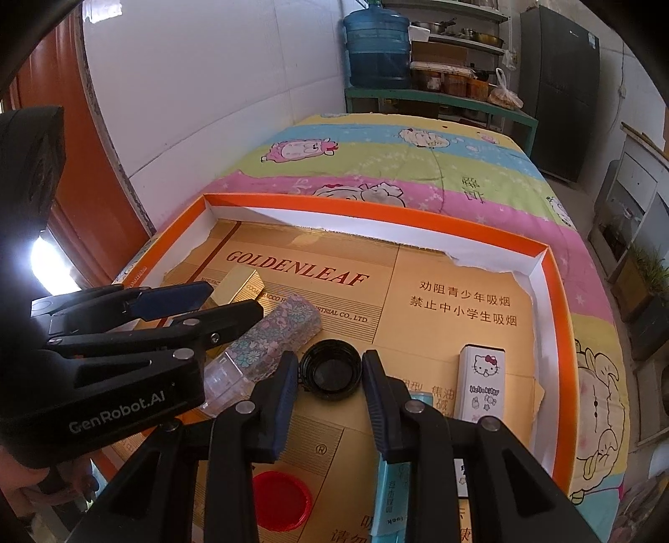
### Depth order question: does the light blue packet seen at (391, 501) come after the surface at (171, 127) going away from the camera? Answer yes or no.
no

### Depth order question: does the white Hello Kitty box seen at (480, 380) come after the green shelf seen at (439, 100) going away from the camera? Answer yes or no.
no

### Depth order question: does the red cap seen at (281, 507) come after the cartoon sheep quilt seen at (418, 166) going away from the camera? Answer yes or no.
no

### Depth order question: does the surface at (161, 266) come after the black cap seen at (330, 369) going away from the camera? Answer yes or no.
yes

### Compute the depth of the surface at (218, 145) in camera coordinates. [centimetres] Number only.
32.6

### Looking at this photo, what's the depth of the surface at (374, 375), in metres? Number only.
0.097

